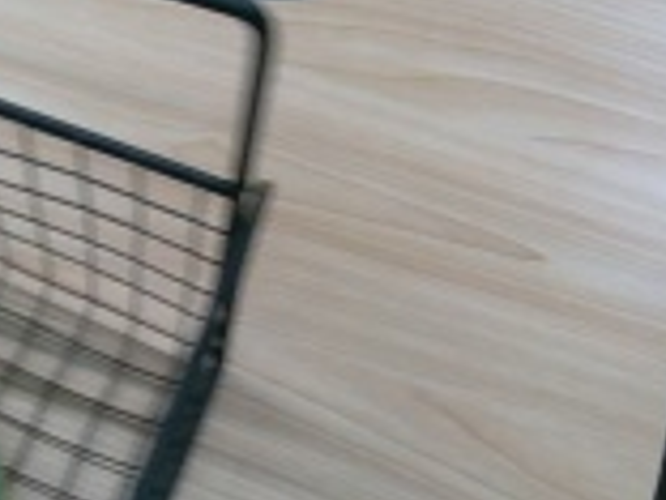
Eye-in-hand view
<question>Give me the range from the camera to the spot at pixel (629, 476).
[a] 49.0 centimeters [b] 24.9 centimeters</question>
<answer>b</answer>
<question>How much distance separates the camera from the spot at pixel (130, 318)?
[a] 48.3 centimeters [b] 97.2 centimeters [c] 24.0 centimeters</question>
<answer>c</answer>
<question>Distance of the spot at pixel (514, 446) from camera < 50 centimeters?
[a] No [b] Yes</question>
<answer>b</answer>
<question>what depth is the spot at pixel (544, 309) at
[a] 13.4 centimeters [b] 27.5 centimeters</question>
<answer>b</answer>
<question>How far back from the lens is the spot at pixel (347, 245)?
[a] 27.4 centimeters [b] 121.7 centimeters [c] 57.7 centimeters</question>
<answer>a</answer>
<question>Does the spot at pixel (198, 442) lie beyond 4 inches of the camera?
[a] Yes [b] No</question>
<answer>a</answer>
